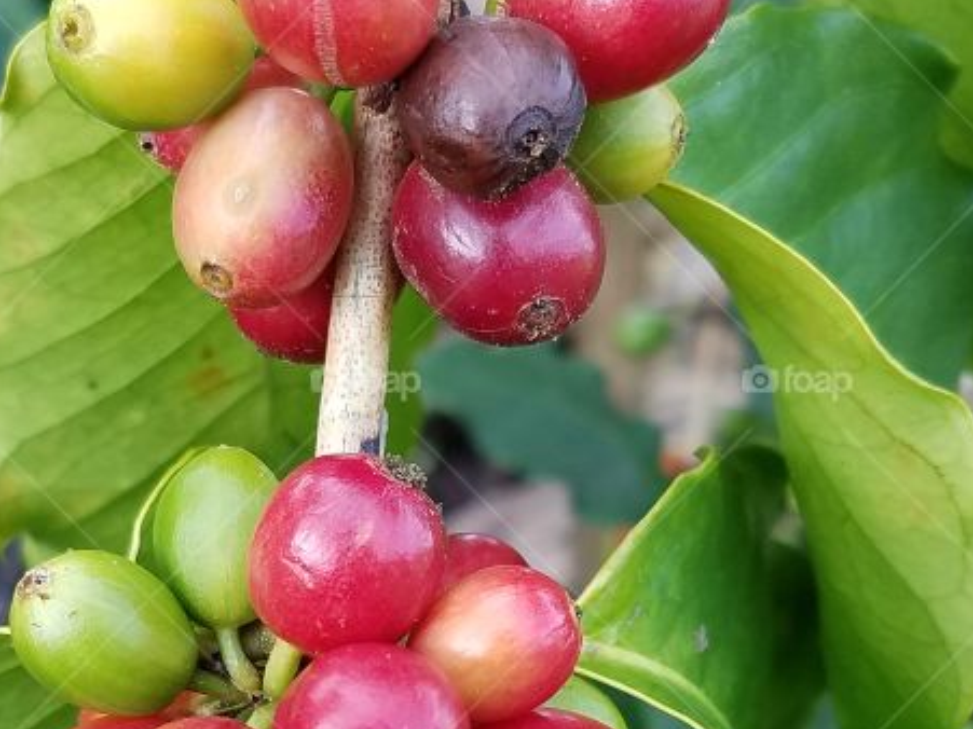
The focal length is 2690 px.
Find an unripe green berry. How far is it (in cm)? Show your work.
Pixel: (100, 633)
Opposite edges: (16, 585), (186, 678)
Size in the image = sqrt((186 - 16)^2 + (678 - 585)^2) = 194 px
True size ≈ 1.3 cm
Distance = focal length * true size / size in the image = 2690 * 1.3 / 194 = 18.0 cm
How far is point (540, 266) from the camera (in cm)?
17.7
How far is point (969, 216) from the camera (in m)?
0.237
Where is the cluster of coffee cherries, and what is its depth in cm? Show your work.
Pixel: (439, 80)
Opposite edges: (83, 104), (710, 37)
Size in the image = sqrt((710 - 83)^2 + (104 - 37)^2) = 631 px
True size ≈ 4.2 cm
Distance = focal length * true size / size in the image = 2690 * 4.2 / 631 = 17.9 cm
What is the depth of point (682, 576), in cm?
21.0
